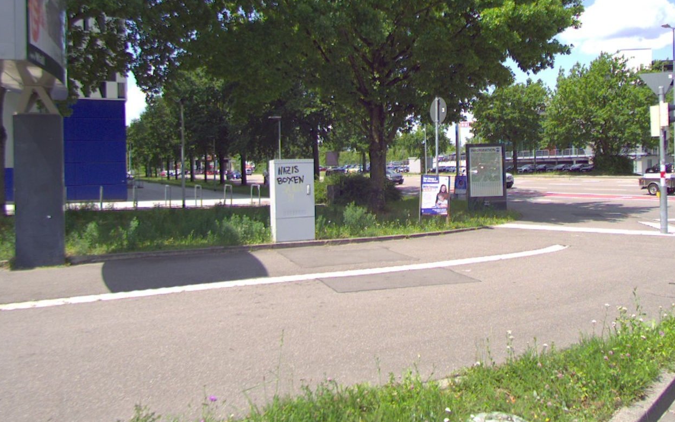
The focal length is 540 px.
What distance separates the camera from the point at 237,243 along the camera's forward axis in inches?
373

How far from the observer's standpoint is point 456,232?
11840 millimetres

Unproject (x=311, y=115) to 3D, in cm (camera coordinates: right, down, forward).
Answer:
(-166, -602, 3519)

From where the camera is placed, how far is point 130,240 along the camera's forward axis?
9.03 metres

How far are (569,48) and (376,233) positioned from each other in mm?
9906

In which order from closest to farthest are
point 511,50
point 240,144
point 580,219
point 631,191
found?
point 580,219 → point 511,50 → point 631,191 → point 240,144

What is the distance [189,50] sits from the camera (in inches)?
592

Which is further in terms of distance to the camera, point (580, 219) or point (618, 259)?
point (580, 219)

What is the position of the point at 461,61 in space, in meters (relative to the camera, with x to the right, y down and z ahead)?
(3.73, -4.30, 15.73)

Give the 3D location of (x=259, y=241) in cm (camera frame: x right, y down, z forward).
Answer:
(-137, 51, 971)

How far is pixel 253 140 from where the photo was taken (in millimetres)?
46597

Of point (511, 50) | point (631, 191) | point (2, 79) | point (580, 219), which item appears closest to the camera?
point (2, 79)

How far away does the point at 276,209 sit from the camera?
9.67m

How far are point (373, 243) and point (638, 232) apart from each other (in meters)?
6.69

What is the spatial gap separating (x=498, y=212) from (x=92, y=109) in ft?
64.5

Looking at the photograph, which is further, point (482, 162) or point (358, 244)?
point (482, 162)

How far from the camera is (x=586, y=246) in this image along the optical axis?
31.5 ft

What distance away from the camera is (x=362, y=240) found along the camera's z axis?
1028 centimetres

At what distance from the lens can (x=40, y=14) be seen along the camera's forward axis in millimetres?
6867

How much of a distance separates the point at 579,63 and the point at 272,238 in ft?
184

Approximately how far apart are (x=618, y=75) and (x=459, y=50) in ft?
144

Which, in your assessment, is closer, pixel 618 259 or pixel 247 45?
pixel 618 259

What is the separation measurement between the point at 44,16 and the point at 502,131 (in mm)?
64927
